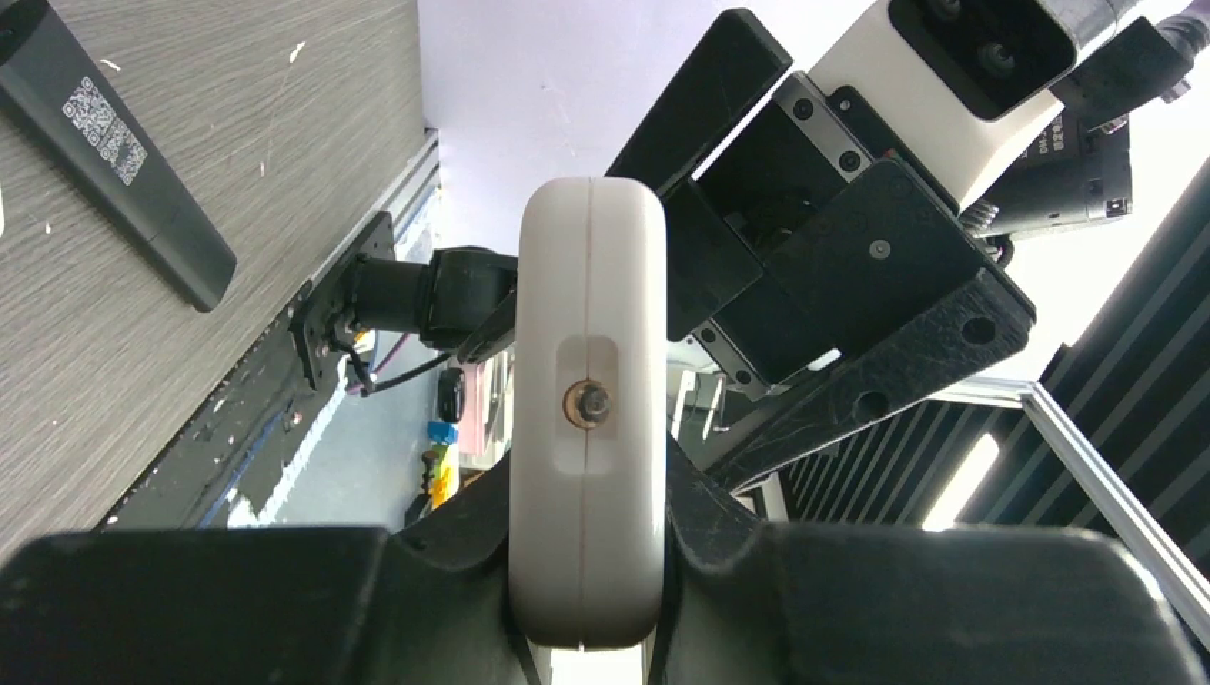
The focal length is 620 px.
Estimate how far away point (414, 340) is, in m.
0.737
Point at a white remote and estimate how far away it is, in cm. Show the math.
Pixel: (585, 493)
Edge pixels: (585, 647), (589, 179)
Span in pixels = sqrt((589 - 585)^2 + (647 - 179)^2) = 468 px
Real span ≈ 5.8 cm
Depth = focal length * real span / span in pixels = 620 * 5.8 / 468 = 7.7 cm
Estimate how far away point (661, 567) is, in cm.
7.4
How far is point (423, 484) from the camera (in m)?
0.888
